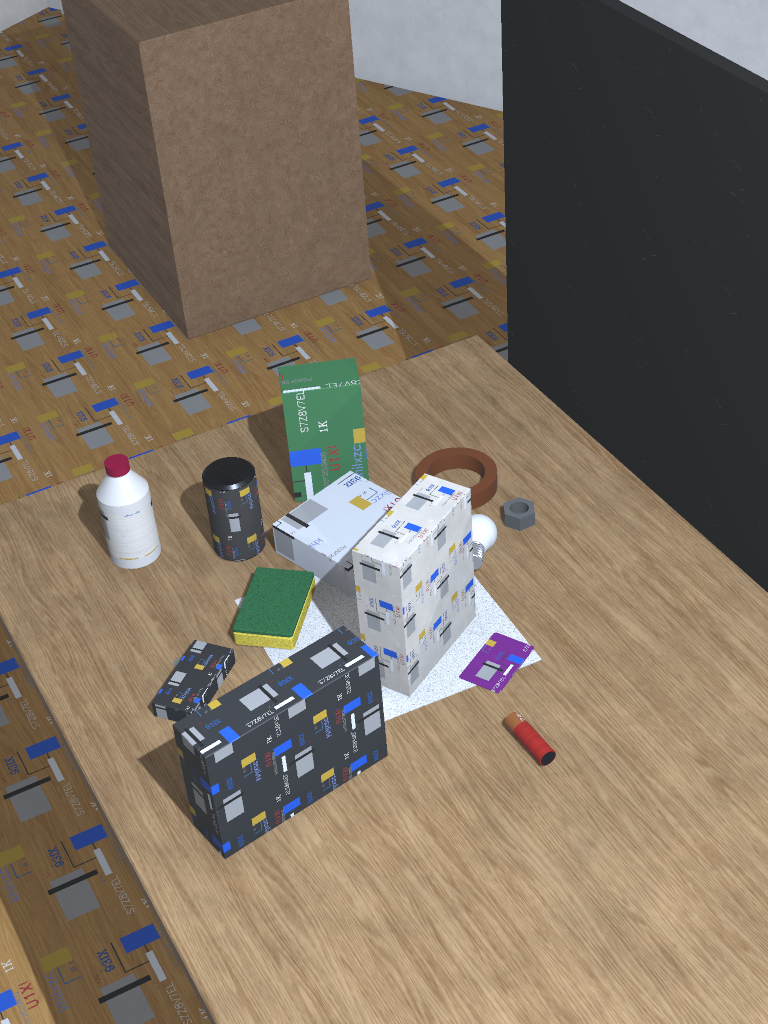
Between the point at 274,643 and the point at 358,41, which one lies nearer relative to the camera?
the point at 274,643

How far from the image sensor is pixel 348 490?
6.753 feet

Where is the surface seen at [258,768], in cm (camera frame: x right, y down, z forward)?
(-12.7, 26.0, 163.3)

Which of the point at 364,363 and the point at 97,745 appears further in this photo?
the point at 364,363

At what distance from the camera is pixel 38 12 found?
17.564ft

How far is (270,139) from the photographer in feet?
11.640

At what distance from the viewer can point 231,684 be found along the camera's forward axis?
6.135ft

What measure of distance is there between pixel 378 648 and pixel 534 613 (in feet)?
0.728

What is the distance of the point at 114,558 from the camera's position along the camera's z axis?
204.3 centimetres

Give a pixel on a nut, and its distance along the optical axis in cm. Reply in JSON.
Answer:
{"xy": [519, 513], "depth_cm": 207.5}

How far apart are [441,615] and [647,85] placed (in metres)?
0.666

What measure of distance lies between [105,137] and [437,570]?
229.0cm

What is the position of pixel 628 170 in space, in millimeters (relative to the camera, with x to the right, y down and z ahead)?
(302, -422, 1992)

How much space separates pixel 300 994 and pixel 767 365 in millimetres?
885

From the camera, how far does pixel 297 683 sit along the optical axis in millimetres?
1643

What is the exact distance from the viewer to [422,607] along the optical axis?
5.876 ft

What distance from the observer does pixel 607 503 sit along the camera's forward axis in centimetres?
208.1
